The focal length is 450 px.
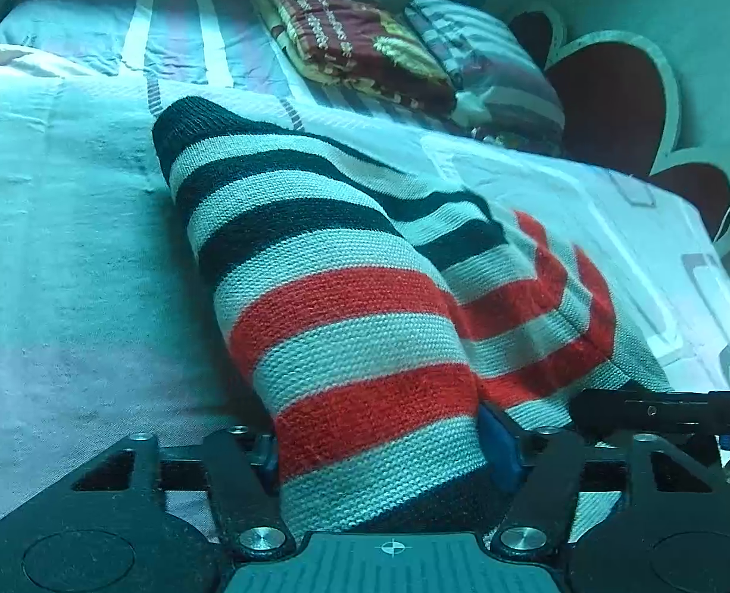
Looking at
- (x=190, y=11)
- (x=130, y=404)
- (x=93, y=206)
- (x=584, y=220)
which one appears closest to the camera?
(x=130, y=404)

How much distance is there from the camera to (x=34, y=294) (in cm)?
14.7

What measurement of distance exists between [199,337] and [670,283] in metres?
0.568

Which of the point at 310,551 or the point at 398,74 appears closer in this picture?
the point at 310,551

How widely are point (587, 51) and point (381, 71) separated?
1040mm

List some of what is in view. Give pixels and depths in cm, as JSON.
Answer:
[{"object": "heart-shaped headboard", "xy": [620, 87], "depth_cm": 139.9}, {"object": "bed sheet", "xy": [35, 262], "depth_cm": 15.4}, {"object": "pillow", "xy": [368, 47], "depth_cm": 109.3}]

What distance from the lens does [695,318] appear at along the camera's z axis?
46.2 centimetres

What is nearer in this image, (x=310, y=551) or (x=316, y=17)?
(x=310, y=551)

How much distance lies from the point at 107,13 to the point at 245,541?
132.7cm

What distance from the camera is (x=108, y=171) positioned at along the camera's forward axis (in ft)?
0.658

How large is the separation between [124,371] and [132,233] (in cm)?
7.1

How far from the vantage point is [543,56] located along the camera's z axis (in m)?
1.658

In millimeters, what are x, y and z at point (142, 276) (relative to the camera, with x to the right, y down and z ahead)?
(-98, -9, 178)

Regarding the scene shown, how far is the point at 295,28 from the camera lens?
3.440 feet

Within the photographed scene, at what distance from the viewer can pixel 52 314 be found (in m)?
0.147

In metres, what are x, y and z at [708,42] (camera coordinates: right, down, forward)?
(1.263, -0.979, 1.088)

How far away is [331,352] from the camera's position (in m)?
0.130

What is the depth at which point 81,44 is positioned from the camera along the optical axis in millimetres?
727
